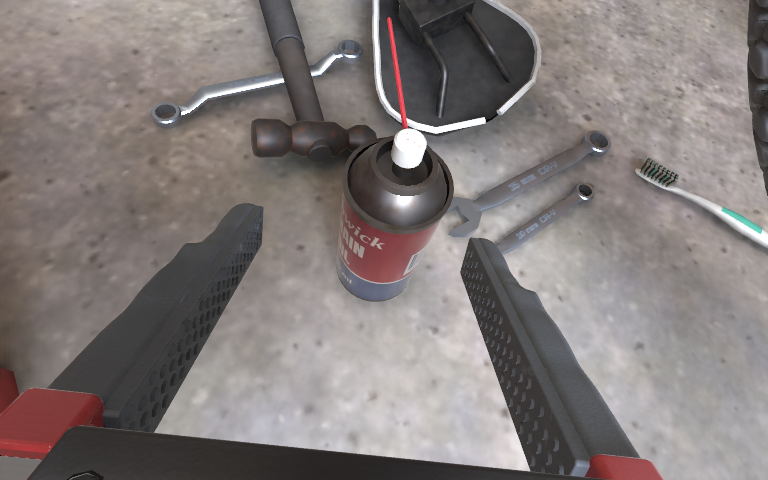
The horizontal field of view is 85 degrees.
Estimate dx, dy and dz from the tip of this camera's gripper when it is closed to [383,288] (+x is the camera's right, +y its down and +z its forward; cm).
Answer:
(0.7, 3.0, 9.0)

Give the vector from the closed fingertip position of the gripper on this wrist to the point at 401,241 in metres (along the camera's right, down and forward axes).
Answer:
(0.016, 0.001, 0.034)

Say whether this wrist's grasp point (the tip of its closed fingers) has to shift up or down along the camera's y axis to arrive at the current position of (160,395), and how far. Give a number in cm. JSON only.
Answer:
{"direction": "down", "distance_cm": 3.2}

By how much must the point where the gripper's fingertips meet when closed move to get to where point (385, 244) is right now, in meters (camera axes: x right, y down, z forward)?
(0.008, 0.002, 0.037)

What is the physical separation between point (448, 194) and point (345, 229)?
0.186ft

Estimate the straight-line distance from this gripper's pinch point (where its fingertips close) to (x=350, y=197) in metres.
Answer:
0.034

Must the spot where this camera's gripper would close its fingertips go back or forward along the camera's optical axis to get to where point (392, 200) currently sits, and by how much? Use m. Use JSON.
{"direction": "forward", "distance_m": 0.019}

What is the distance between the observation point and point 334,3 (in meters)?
0.418

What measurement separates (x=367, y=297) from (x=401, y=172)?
11.1 cm

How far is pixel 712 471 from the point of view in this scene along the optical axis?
0.262 m

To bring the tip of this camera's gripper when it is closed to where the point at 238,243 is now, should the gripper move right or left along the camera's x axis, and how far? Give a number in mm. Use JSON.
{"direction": "left", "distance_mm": 38}

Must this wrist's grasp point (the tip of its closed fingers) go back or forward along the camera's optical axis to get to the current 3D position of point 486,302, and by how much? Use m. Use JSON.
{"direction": "back", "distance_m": 0.033}

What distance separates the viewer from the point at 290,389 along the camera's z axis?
0.250 meters

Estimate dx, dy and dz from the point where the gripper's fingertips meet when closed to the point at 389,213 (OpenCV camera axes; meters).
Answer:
(0.010, -0.012, 0.021)

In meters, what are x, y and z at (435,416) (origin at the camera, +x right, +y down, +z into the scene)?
(0.031, 0.107, 0.255)

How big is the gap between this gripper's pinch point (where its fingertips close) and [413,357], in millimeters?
128

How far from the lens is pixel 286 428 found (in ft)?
0.790

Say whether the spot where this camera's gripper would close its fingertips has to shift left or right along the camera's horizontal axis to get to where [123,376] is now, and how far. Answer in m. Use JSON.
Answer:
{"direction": "left", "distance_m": 0.041}

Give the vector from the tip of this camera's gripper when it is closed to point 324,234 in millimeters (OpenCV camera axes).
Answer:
(-35, -4, 132)

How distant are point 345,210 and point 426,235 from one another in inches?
1.65
